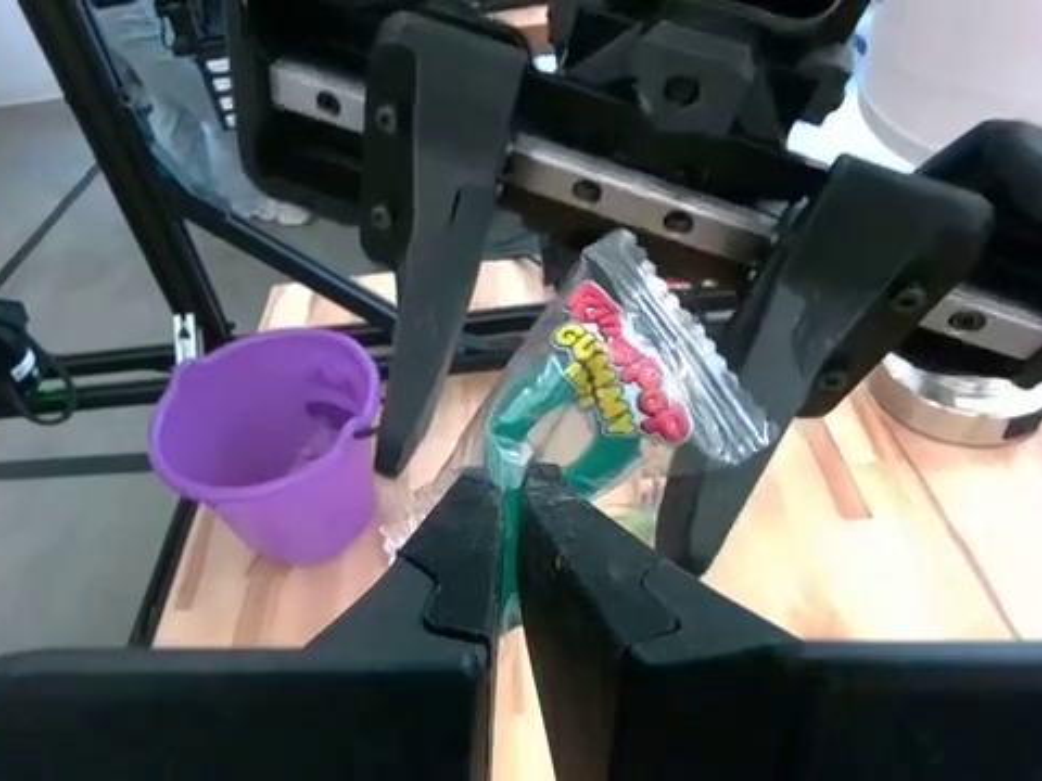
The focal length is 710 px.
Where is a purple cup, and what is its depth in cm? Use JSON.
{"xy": [278, 437], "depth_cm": 59.9}
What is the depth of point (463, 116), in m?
0.123
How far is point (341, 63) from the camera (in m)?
0.156
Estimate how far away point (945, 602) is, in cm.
46.2
